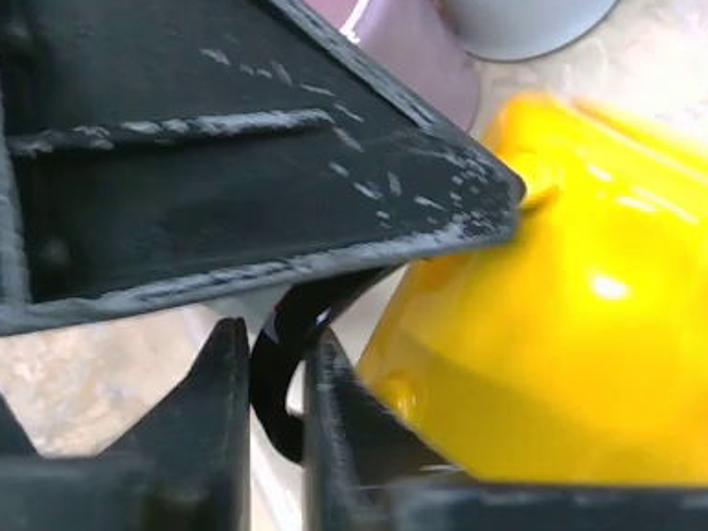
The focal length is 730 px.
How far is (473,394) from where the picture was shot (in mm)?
135

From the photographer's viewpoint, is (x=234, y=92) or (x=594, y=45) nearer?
(x=234, y=92)

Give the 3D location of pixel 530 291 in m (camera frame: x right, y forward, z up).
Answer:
(0.030, 0.128, -0.004)

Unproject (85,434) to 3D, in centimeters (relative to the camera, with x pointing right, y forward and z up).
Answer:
(-14.4, 37.7, -9.1)

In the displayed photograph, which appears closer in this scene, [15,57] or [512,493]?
[512,493]

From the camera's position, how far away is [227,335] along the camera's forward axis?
131mm

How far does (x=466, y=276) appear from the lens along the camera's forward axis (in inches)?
5.32

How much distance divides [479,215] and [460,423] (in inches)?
1.62

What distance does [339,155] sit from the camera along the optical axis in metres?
0.11

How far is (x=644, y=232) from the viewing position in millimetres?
120

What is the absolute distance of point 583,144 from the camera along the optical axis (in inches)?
5.02

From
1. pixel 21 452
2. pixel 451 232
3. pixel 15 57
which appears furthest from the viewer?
pixel 21 452

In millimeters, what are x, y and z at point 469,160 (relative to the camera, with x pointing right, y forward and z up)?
(18, 118, 17)

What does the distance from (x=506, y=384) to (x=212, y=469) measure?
70 millimetres

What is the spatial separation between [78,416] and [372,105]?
33.1cm

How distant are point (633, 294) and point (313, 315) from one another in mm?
53

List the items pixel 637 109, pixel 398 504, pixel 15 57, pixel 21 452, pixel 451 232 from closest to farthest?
pixel 398 504 → pixel 15 57 → pixel 451 232 → pixel 637 109 → pixel 21 452

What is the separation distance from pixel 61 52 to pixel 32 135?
1.4cm

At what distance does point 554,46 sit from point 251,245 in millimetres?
258

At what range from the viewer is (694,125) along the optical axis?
0.937 feet

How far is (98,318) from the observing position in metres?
0.09

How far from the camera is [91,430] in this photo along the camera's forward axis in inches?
14.80

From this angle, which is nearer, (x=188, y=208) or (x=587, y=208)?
(x=188, y=208)
